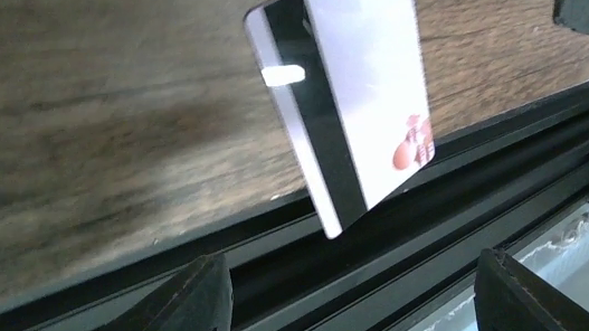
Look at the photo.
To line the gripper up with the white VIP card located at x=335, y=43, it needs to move 0.5 centimetres to the left.
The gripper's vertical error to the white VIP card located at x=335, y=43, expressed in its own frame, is 3.9 centimetres up.
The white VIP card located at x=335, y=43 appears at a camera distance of 12.4 centimetres.
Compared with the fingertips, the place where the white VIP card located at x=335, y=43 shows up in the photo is higher.
